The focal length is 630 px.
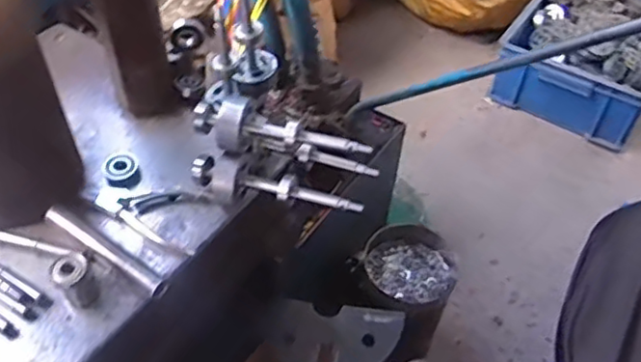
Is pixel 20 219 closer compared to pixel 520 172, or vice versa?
pixel 20 219

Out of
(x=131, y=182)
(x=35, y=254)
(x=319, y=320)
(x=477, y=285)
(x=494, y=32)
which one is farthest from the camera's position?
(x=494, y=32)

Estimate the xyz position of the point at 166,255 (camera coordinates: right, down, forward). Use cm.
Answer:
(-14.3, 6.9, 57.8)

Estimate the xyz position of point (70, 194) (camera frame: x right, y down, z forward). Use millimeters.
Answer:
(-240, 13, 595)

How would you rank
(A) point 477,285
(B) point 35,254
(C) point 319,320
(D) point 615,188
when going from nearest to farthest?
(B) point 35,254 → (C) point 319,320 → (A) point 477,285 → (D) point 615,188

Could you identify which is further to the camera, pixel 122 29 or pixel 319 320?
pixel 319 320

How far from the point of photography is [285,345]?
0.757 meters

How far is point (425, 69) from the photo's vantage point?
1.446 metres

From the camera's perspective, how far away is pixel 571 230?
1160 millimetres

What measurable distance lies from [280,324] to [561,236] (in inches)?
24.35

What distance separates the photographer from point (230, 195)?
22.85 inches

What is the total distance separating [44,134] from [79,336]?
0.186 meters

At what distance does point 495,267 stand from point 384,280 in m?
0.321

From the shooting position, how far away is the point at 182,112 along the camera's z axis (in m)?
0.713

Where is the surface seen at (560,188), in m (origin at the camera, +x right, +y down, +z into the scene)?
(0.459, 0.014, 1.241)

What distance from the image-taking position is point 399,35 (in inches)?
59.76

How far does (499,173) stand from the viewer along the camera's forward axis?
1245 mm

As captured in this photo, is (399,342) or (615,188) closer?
(399,342)

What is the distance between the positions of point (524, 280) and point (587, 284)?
1.766 ft

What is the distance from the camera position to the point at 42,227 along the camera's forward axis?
57.7 cm

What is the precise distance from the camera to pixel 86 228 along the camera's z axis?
0.569 metres

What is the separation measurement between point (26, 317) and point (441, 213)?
812mm

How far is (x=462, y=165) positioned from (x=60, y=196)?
83.6 centimetres
